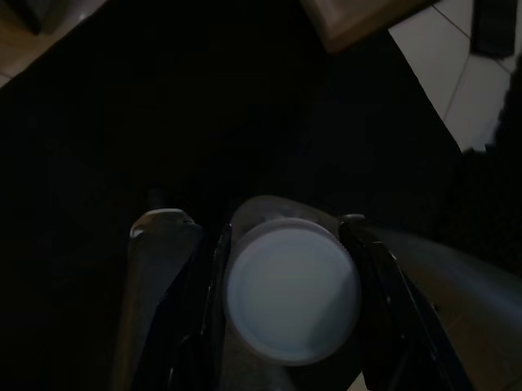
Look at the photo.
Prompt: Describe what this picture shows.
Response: In a dimly lit scene, a gripper's dark fingers are on either side of an object with a round whitish top, above a black surface with light floor tiles and part of a brown object near the edges.

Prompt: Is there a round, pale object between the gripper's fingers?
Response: Yes, there is.

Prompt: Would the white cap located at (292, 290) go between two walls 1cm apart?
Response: No.

